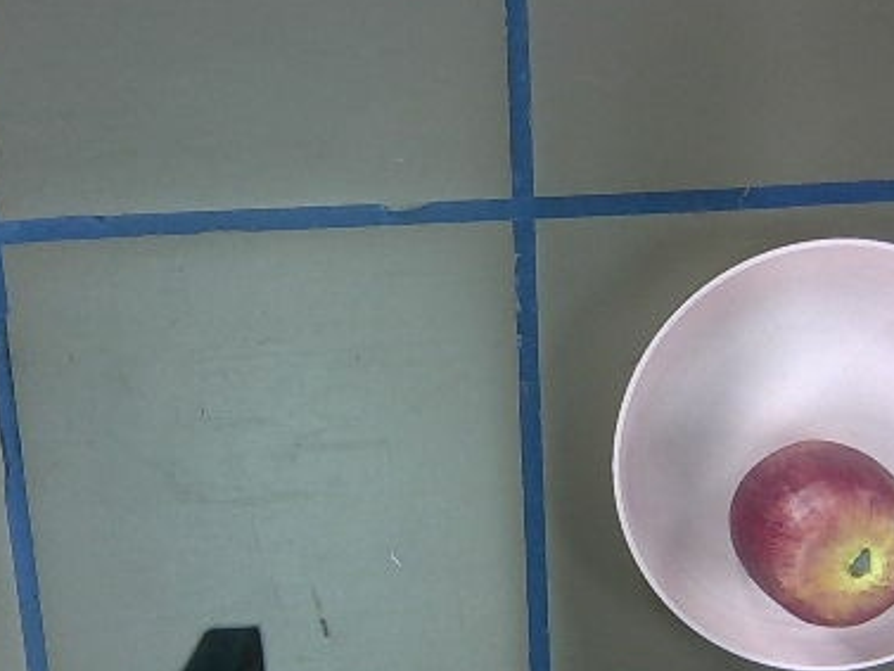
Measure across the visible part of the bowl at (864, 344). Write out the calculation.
Actual size ~ 19.8 cm
Edge pixels: (832, 240), (832, 669)
Apparent size = 669 - 240 = 429 px
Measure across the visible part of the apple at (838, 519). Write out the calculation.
Actual size ~ 7.1 cm
Edge pixels: (765, 592), (886, 472)
Apparent size = sqrt((886 - 765)**2 + (592 - 472)**2) = 170 px
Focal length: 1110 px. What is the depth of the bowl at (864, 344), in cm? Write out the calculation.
Distance = focal length * actual size / apparent size = 1110 * 19.8 / 429 = 51.2 cm
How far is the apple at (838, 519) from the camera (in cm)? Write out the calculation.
Distance = focal length * actual size / apparent size = 1110 * 7.1 / 170 = 46.4 cm
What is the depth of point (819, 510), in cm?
45.1
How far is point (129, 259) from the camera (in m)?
0.50
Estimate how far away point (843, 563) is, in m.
0.45
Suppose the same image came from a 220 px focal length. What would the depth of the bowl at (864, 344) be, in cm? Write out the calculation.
Distance = focal length * actual size / apparent size = 220 * 19.8 / 429 = 10.2 cm
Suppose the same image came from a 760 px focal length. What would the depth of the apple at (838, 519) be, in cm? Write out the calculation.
Distance = focal length * actual size / apparent size = 760 * 7.1 / 170 = 31.7 cm
